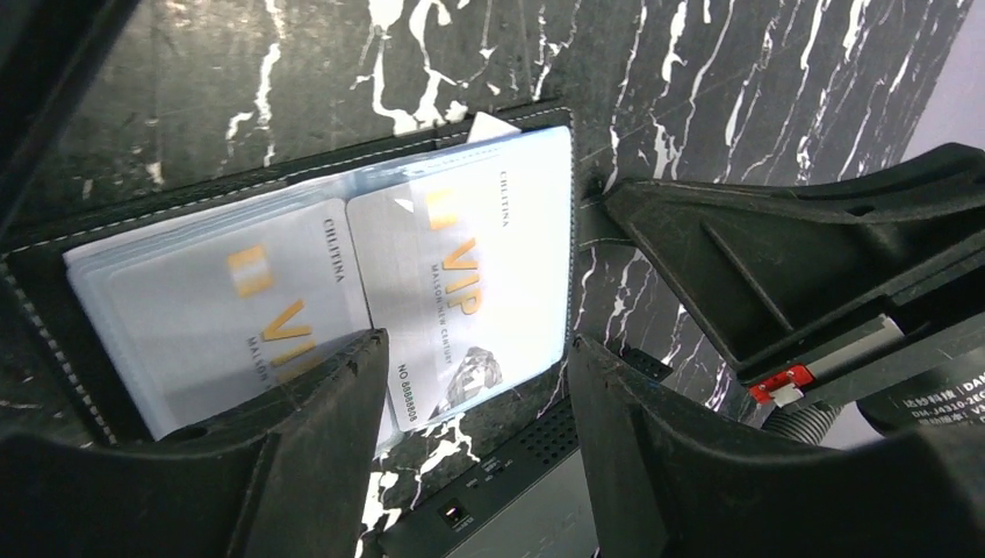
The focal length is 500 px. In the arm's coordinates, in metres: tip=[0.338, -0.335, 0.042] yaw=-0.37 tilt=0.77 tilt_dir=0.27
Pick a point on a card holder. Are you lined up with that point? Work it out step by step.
Card holder: pixel (66, 343)
Going straight down, the gripper lands at: (445, 322)
Error right in the picture ≈ -0.091 m
Error up in the picture ≈ 0.024 m (measured parallel to the ground, though from here the point appears below the landing spot)
Picture right, in the arm's axes = (cos(yaw), sin(yaw)) = (cos(-0.37), sin(-0.37)) = (0.932, -0.362)
Picture up, in the arm's axes = (-sin(yaw), cos(yaw)) = (0.362, 0.932)
Move = error right * picture right + error up * picture up = -0.091 * (0.932, -0.362) + 0.024 * (0.362, 0.932) = (-0.076, 0.055) m
New position = tip + move = (0.338, -0.335) + (-0.076, 0.055) = (0.262, -0.280) m
Distance to move = sqrt((-0.076)^2 + 0.055^2) = 0.094 m
Lined up (within 0.02 m)? 0.094 >= 0.02, so no
